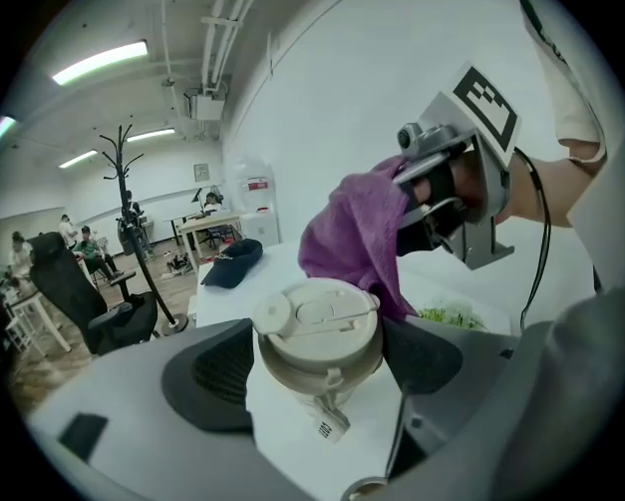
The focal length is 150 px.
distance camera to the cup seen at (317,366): 6.6 cm
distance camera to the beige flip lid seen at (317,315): 8.2 cm
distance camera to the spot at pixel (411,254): 45.1 cm
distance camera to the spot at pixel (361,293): 8.9 cm
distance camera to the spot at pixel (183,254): 234.1 cm
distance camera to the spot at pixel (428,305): 30.0 cm
